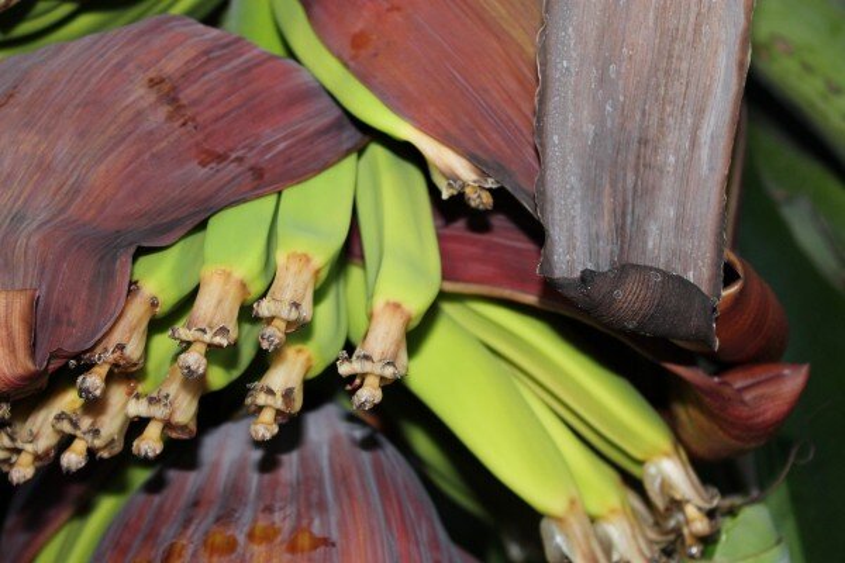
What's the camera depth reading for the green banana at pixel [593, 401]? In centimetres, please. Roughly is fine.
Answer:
62
